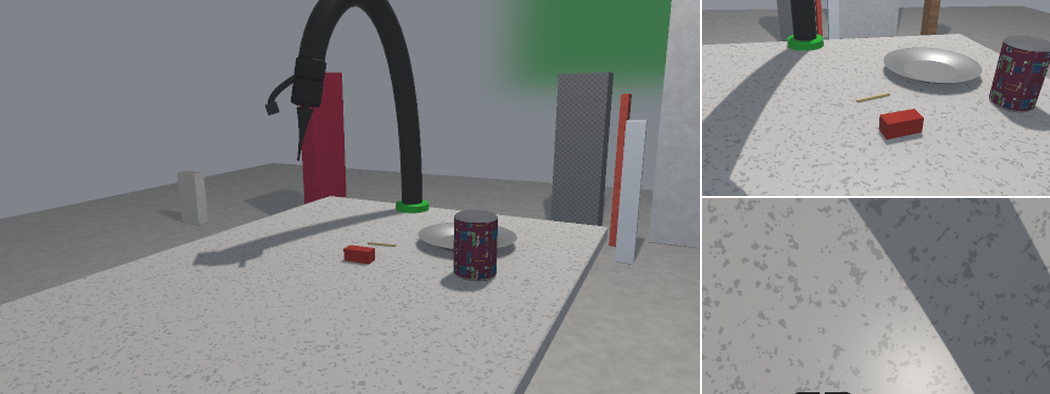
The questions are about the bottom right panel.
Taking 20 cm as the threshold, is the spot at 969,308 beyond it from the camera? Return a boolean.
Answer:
True
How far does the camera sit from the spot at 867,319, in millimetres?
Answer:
Around 290 mm
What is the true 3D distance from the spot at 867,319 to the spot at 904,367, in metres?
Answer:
Around 0.039 m
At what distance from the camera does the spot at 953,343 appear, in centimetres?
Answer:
Around 29.6 cm
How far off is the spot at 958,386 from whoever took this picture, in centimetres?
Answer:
Around 30.2 cm
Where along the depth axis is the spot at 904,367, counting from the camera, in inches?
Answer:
Around 11.7 in
